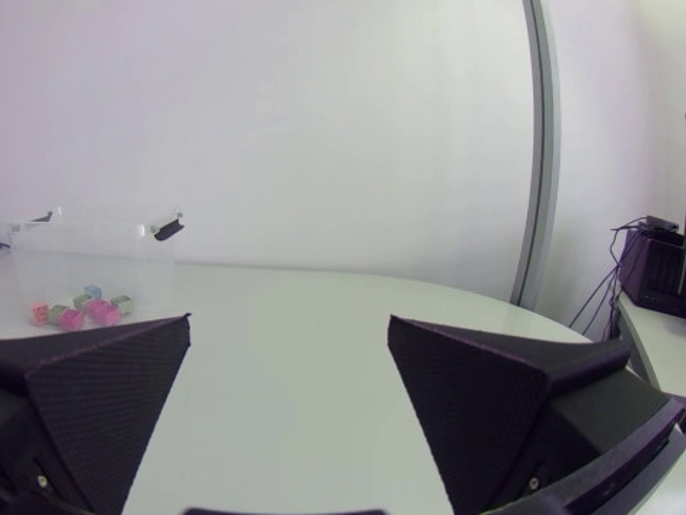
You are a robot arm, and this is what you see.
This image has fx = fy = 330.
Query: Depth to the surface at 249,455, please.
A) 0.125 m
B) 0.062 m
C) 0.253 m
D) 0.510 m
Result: C)
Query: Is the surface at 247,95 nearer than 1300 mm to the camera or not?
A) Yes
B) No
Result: A)
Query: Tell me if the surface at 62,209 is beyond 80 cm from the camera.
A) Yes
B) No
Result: B)
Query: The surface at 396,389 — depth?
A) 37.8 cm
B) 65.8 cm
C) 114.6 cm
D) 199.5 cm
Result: A)
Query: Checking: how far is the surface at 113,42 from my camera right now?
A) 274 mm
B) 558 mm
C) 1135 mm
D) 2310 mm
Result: B)
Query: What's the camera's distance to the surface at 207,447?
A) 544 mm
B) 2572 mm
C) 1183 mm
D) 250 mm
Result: D)
